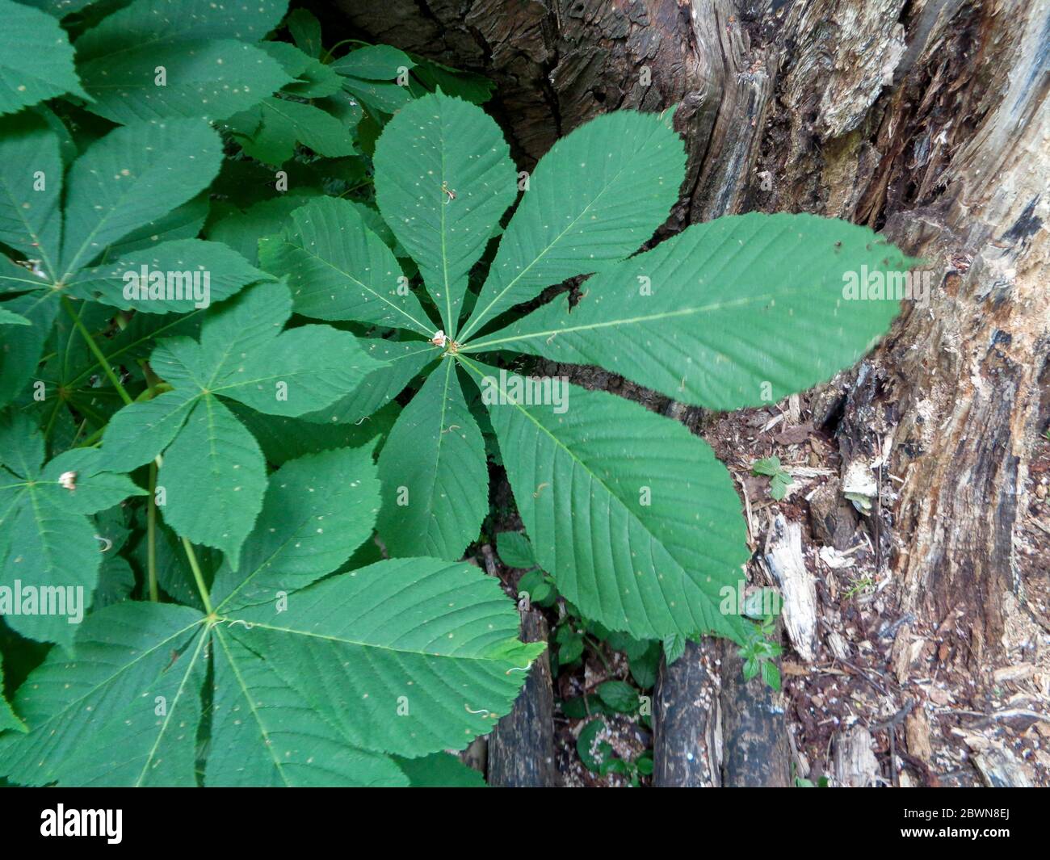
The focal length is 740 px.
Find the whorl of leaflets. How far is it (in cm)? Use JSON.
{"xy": [627, 324], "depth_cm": 30.1}
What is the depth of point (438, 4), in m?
0.38
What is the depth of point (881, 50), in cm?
41.0
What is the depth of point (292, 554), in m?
0.28
